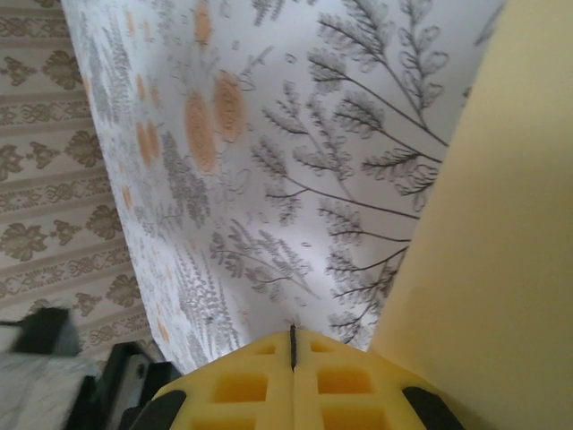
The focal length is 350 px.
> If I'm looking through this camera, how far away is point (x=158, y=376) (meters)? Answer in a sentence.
The camera is 0.162 metres from point (x=158, y=376).
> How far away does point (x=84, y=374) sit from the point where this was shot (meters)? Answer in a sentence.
The depth is 0.086 metres.
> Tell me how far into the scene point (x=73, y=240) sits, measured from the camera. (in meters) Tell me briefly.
Looks like 0.646 metres.
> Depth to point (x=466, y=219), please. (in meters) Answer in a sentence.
It's 0.061 metres away.
